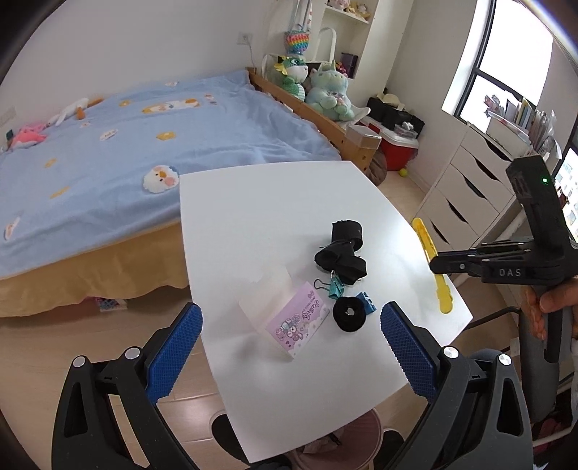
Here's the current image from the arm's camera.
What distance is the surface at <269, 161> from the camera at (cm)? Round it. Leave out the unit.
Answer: 45
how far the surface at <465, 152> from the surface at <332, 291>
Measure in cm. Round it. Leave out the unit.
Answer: 92
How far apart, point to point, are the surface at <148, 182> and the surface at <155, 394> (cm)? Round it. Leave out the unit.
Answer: 44
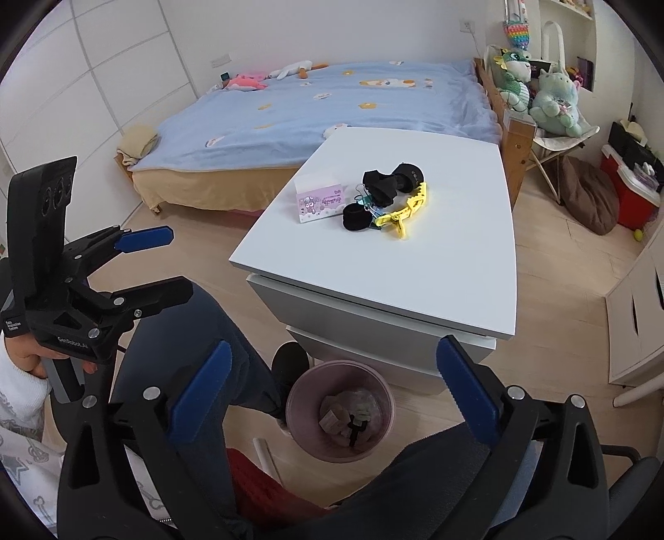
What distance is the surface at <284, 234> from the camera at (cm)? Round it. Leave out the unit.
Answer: 33
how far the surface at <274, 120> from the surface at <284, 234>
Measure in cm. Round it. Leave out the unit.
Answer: 71
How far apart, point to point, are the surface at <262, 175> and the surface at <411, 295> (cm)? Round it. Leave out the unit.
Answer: 66
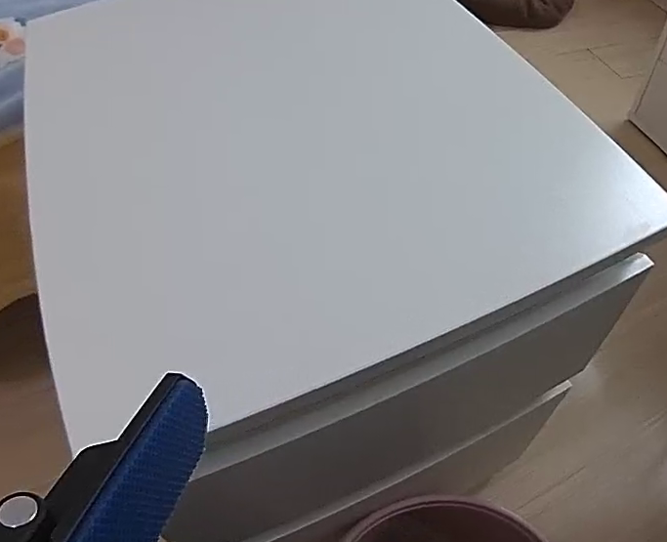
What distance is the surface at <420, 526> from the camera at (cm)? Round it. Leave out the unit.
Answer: 52
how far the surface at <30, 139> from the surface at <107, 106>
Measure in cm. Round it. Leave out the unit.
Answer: 6
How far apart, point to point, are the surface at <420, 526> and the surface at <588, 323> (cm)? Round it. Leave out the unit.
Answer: 27
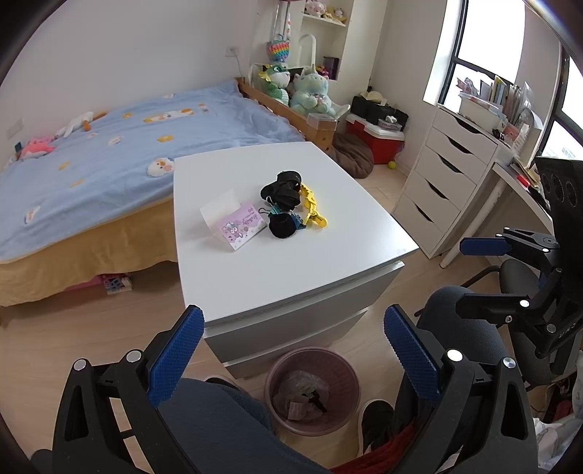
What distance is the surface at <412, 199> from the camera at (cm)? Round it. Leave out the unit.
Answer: 102
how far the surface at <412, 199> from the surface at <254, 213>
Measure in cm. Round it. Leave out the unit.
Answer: 100
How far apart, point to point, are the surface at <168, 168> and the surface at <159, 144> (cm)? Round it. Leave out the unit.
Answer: 26
